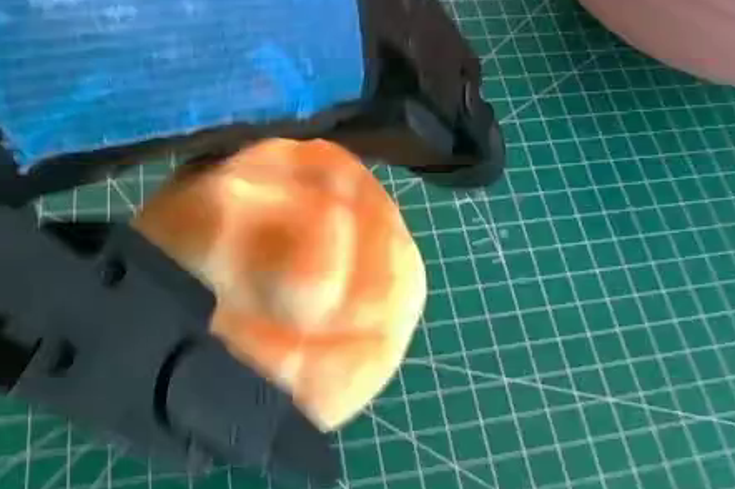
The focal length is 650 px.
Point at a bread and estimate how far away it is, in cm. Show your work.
Pixel: (300, 243)
Opposite edges: (225, 161), (389, 379)
Apparent size = sqrt((389 - 225)**2 + (379 - 161)**2) = 273 px
Real size ~ 4.6 cm
Distance from the camera = focal length * real size / apparent size = 650 * 4.6 / 273 = 11.0 cm
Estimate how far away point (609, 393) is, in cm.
18.0
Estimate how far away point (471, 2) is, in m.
0.244
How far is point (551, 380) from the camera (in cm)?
18.0
